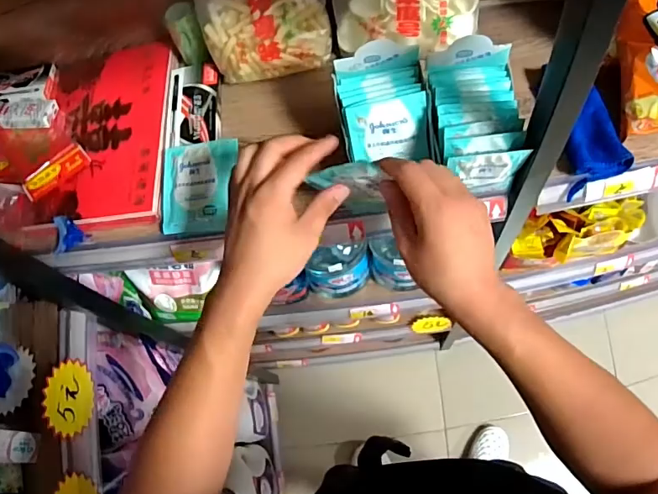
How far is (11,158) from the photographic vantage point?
2.032 feet

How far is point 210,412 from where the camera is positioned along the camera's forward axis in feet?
1.355

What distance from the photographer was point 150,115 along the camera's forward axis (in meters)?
0.627

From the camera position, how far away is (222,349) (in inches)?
16.15

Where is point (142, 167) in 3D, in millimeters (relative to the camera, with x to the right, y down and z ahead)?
(-229, -94, 597)

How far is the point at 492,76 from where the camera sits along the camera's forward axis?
494mm

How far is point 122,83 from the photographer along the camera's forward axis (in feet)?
2.153

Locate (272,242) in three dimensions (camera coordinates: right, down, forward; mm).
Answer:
(-45, -4, 416)

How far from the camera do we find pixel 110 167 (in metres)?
0.606

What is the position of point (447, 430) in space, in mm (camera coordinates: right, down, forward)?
(383, 596, 1554)

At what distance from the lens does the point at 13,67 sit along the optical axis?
67.5 centimetres

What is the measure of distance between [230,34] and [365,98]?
0.674ft

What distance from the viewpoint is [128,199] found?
580 millimetres
